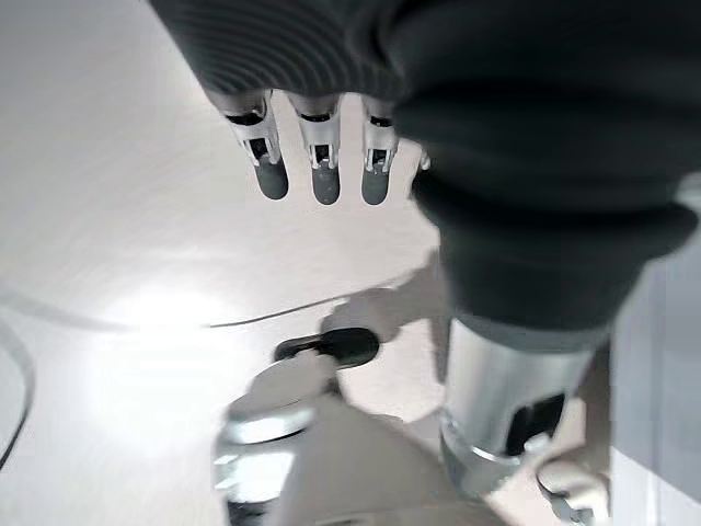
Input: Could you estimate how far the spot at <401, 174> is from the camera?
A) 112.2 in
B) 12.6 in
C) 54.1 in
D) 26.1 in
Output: D
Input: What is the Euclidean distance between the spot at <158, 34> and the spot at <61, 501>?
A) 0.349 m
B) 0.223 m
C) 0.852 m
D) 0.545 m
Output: C
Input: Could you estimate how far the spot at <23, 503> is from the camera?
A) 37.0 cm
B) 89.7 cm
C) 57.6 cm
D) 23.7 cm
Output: C
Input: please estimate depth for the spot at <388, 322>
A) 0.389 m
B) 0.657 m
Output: B
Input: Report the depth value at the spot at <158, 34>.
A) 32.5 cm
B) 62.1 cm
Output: B
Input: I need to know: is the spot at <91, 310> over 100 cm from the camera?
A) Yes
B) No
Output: B
